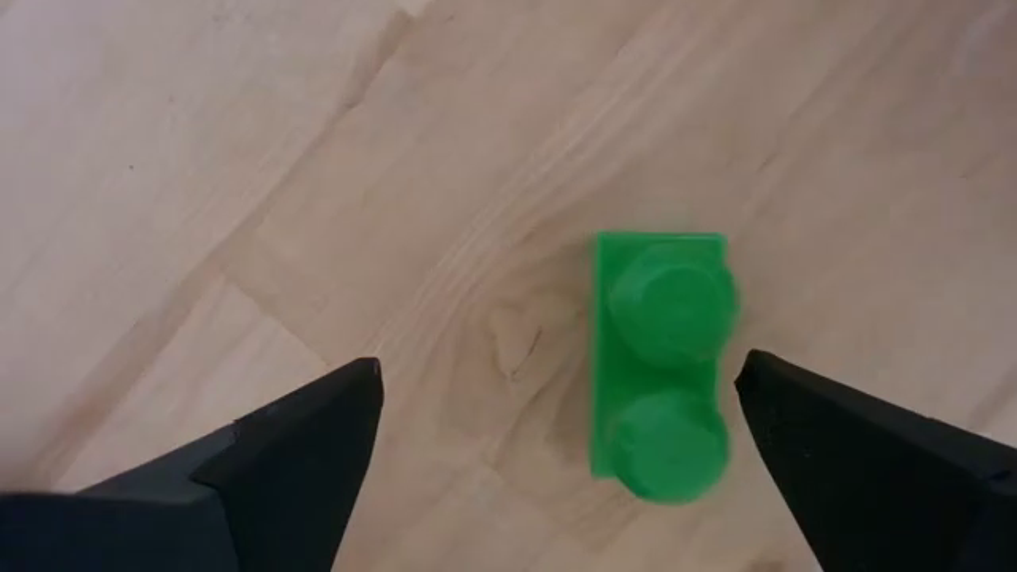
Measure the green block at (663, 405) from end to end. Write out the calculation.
Physical size ≈ 6.2 cm
Edge pixels: (662, 501), (667, 234)
Apparent size = sqrt((667 - 662)^2 + (501 - 234)^2) = 267 px
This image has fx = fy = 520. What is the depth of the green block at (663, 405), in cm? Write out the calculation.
Distance from the camera = focal length * physical size / apparent size = 520 * 6.2 / 267 = 12.1 cm
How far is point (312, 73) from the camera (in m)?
0.14
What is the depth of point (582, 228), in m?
0.15
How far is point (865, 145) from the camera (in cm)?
14.1
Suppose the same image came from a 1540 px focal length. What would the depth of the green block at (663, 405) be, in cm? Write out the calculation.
Distance from the camera = focal length * physical size / apparent size = 1540 * 6.2 / 267 = 35.8 cm
